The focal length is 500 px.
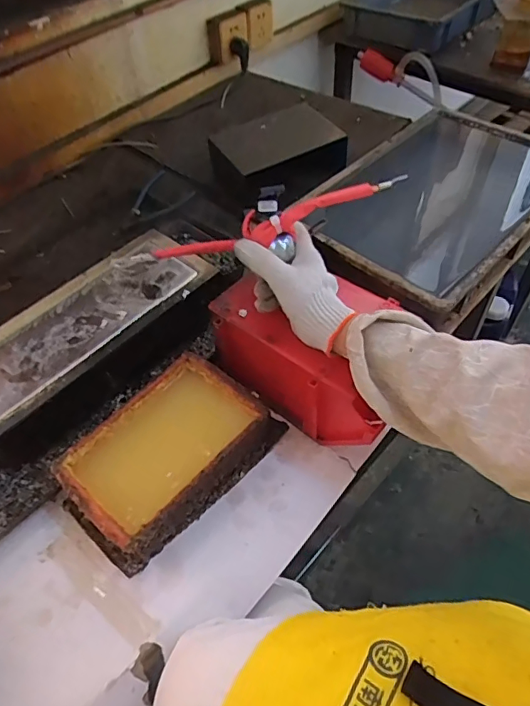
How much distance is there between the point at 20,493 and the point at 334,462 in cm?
35.5

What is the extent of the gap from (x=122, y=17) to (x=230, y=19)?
292 millimetres

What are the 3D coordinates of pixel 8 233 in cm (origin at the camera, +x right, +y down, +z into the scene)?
(-46.2, -21.6, 90.0)

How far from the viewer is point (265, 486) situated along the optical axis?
21.67 inches

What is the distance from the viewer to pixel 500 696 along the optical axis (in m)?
0.360

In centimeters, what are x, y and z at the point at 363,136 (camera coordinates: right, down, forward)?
(21.4, -47.0, 108.7)

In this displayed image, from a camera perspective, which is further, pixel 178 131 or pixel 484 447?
pixel 178 131

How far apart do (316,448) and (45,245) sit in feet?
1.901

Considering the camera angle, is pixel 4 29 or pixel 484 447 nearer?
pixel 484 447

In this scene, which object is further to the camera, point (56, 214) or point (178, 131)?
point (178, 131)

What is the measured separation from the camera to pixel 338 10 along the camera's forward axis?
1.402m

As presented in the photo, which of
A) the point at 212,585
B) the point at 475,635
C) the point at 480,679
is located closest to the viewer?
the point at 480,679

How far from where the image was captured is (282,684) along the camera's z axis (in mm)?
375

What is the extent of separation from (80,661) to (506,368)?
0.458 metres

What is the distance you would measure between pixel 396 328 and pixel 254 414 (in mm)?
183

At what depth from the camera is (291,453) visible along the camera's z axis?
1.882ft

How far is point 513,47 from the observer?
4.106 ft

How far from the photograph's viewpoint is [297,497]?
544 millimetres

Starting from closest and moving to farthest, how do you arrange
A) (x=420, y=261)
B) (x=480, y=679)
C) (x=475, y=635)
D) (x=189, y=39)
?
(x=480, y=679) → (x=475, y=635) → (x=189, y=39) → (x=420, y=261)

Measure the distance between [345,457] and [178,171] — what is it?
0.695 meters

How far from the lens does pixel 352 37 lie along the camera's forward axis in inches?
57.30

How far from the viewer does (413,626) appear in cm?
42.0

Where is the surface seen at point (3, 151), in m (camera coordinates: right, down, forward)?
(-0.495, -0.381, 0.946)
